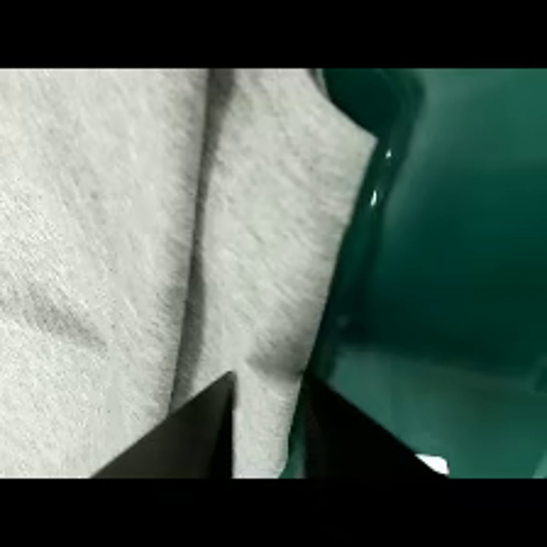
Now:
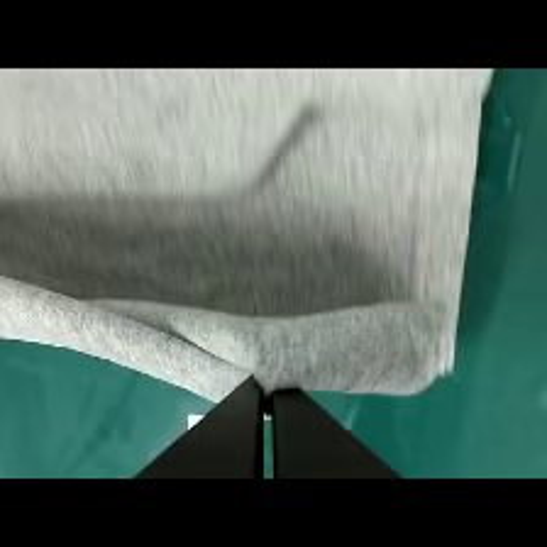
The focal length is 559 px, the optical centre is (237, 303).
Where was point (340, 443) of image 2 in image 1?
on the gripper
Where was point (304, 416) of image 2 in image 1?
on the gripper
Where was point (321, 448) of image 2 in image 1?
on the gripper
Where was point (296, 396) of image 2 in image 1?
on the gripper
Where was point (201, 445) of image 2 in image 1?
on the gripper
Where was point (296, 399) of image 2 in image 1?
on the gripper
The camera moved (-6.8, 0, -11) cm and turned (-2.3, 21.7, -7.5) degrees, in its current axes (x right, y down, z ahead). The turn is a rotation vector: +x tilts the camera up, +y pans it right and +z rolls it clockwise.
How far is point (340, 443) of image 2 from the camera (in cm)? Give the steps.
Same point in image 1: it moves with the camera, so can't triangulate
Estimated depth ≈ 11.9 cm
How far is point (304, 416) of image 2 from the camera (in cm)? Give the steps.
Same point in image 1: it moves with the camera, so can't triangulate
Estimated depth ≈ 13.5 cm
